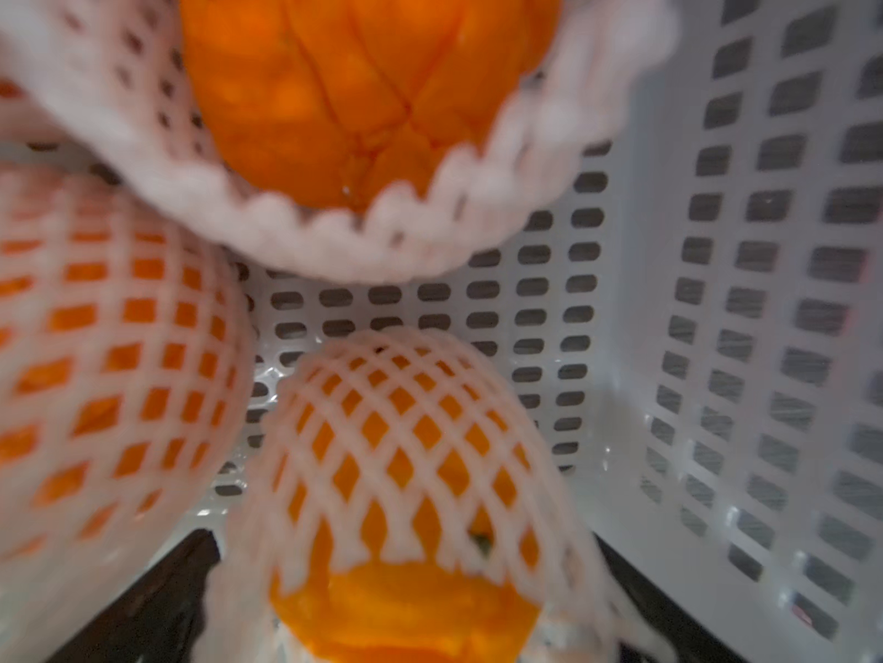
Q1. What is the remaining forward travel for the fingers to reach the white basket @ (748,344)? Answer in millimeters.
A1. roughly 22 millimeters

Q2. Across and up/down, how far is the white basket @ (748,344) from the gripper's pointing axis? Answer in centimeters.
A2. 8.9 centimeters to the right, 4.4 centimeters up

